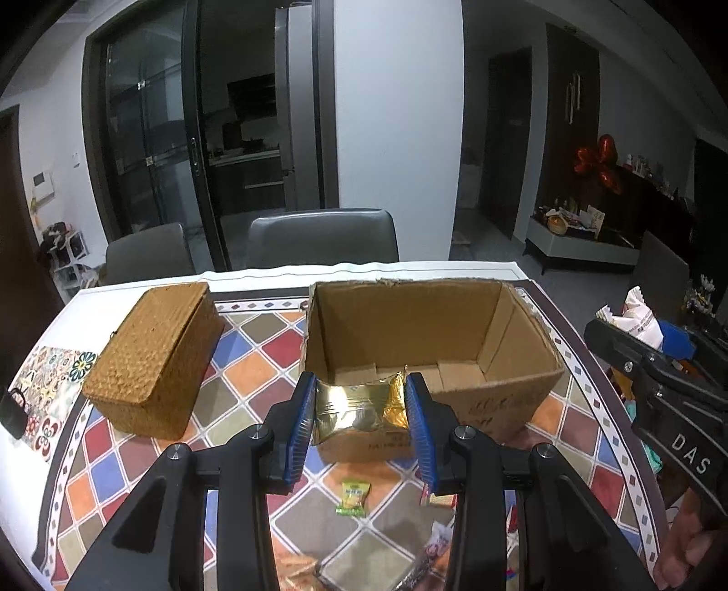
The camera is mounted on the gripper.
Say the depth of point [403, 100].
0.976 m.
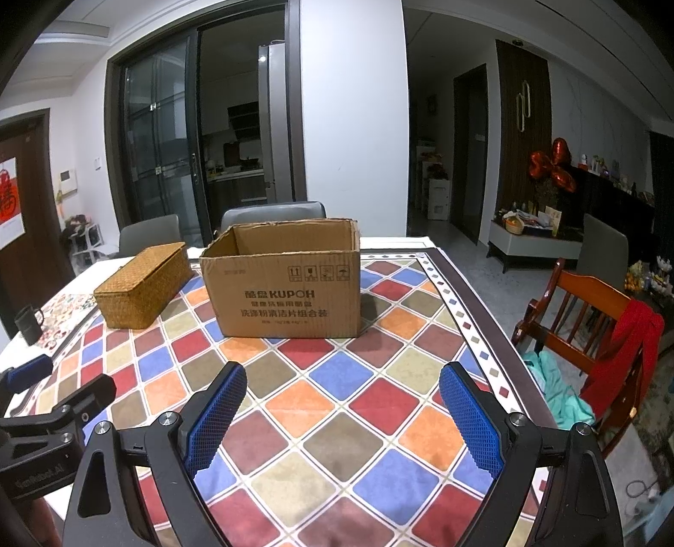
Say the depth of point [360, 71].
1.138 m.
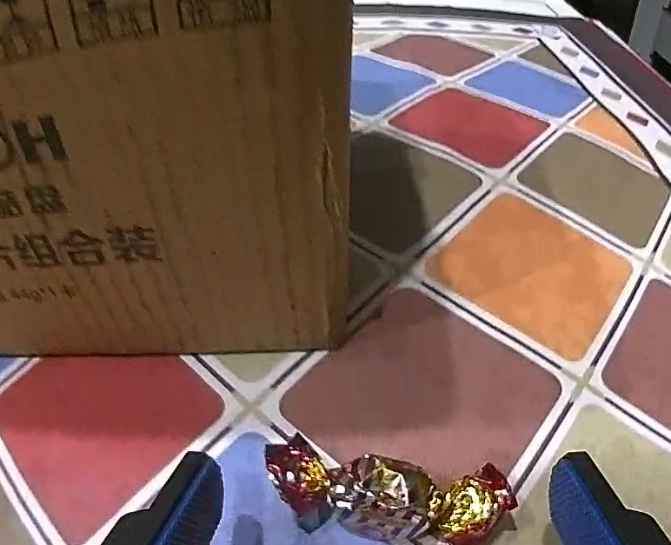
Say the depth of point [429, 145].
0.255 m.
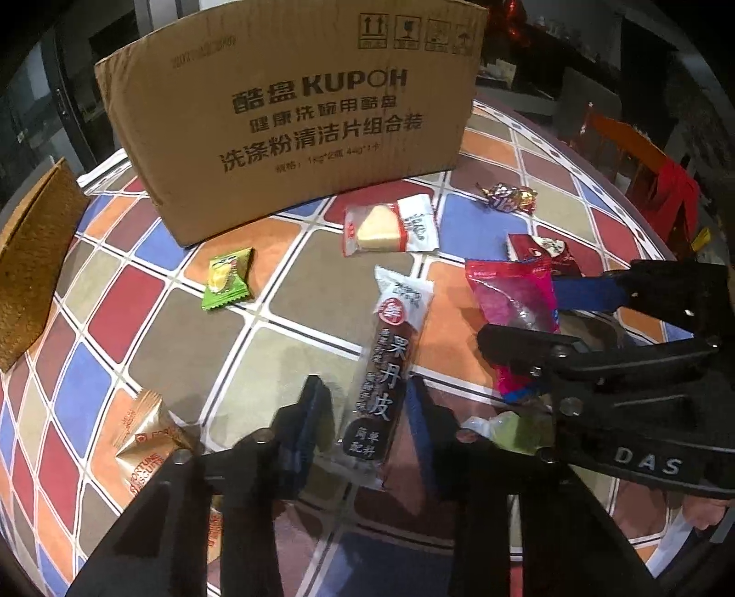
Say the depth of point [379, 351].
0.116 m.
